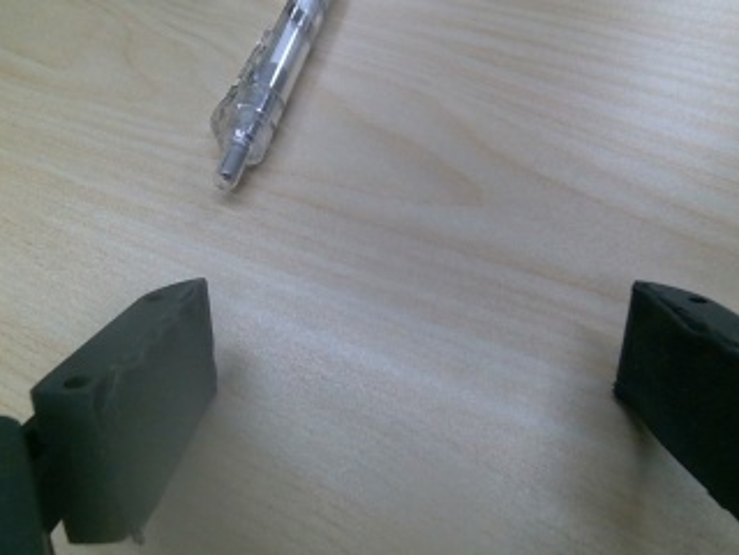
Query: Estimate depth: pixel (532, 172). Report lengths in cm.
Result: 12.8 centimetres, roughly.
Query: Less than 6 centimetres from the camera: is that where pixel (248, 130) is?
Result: No.
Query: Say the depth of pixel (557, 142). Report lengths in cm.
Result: 13.3 centimetres from the camera.
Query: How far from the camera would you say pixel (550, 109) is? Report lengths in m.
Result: Maybe 0.139 metres.
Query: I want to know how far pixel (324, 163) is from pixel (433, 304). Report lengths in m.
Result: Around 0.048 metres.
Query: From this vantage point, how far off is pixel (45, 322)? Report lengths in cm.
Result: It's roughly 11.0 centimetres from the lens.
